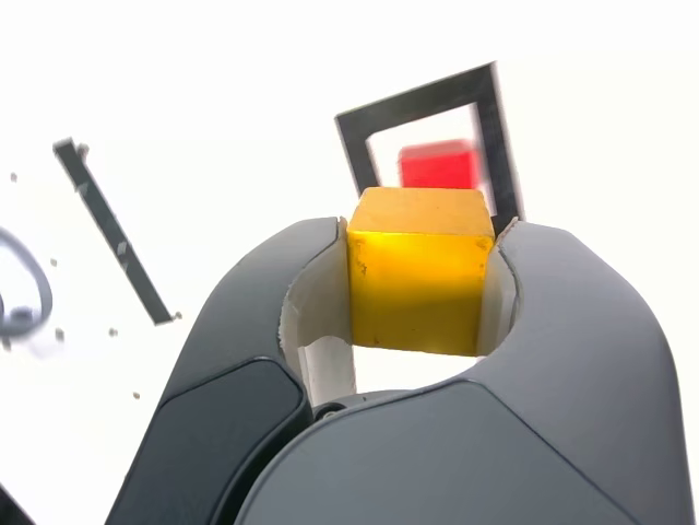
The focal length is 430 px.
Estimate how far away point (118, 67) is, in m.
0.261
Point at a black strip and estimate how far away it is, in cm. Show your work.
Position in the image: (85, 186)
Endpoints: (61, 142), (163, 323)
Apparent size = √((163 - 61)² + (323 - 142)²) = 208 px
Physical size ≈ 14.8 cm
Distance = focal length × physical size / apparent size = 430 × 14.8 / 208 = 30.6 cm
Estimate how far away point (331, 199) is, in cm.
27.9
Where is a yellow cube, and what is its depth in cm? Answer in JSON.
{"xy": [416, 317], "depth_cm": 11.4}
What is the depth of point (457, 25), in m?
0.229
